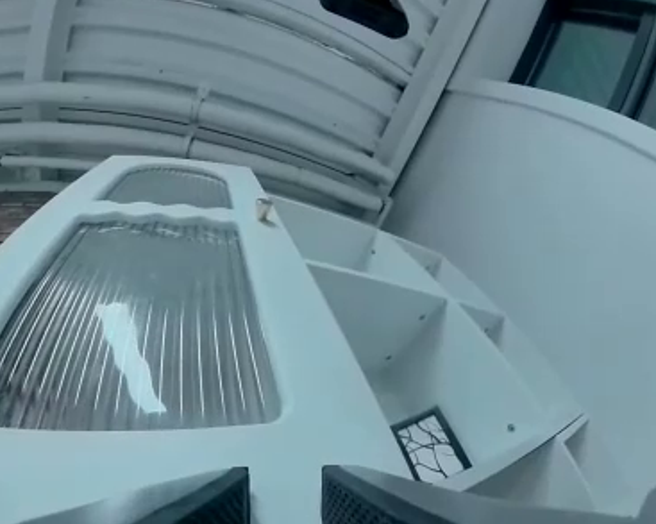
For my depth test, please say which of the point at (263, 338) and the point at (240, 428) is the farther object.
The point at (263, 338)
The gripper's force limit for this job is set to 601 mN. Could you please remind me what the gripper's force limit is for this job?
It is 601 mN.
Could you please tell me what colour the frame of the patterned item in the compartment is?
Its frame is dark, close to black.
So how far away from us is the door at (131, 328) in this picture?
Around 129 millimeters
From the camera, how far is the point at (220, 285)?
Around 180 millimeters
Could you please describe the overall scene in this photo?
The tilted view shows a pale cabinet standing open, with a ribbed, see-through panelled door on the left and shelf compartments on the right. Behind it are a pale wall and a slatted surface with pipes running along it. The dark-tipped ends of what seems to be a gripper show along the bottom edge.
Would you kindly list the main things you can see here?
I can see an open cabinet with a ribbed panelled door, shelf compartments, a small dark-framed patterned item, pipes, a wall and two gripper fingers.
